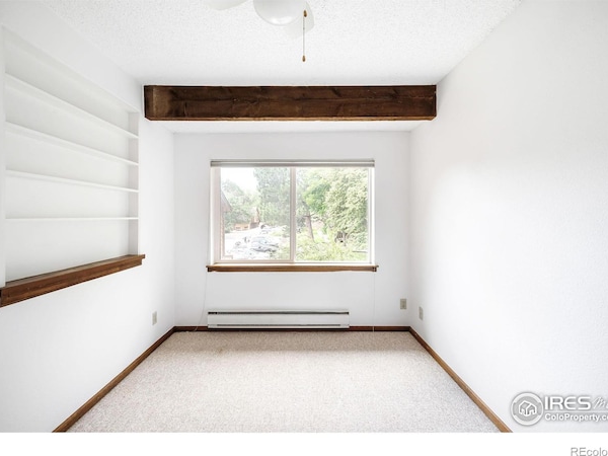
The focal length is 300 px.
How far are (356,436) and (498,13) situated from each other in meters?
2.25

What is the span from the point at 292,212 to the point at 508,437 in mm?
3043

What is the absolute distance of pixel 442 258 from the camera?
8.49ft

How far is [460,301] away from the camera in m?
2.28

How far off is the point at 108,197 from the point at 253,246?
5.10 ft

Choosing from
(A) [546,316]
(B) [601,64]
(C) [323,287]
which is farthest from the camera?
(C) [323,287]

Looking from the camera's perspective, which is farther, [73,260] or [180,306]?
[180,306]

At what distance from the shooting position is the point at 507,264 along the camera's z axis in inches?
68.6

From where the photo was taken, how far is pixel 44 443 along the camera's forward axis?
0.52 metres

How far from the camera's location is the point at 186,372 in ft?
8.26

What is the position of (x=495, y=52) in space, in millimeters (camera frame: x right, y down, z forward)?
(1191, -1095, 1842)

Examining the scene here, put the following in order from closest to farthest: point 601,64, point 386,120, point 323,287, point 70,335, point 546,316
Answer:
point 601,64 → point 546,316 → point 70,335 → point 386,120 → point 323,287

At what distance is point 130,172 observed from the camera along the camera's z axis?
8.62 ft

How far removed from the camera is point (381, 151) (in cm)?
335

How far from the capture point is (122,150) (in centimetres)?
255

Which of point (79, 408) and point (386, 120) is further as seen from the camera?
point (386, 120)

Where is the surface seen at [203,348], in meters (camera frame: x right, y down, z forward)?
(-0.98, 1.17, 2.96)

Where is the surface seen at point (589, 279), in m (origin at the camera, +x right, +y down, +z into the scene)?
(1.21, 0.22, 1.25)

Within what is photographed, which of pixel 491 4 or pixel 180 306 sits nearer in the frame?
pixel 491 4

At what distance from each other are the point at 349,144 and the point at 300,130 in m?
0.56

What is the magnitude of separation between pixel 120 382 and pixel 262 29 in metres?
2.75

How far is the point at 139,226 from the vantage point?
2.63m

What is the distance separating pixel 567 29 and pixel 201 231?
3.27 metres
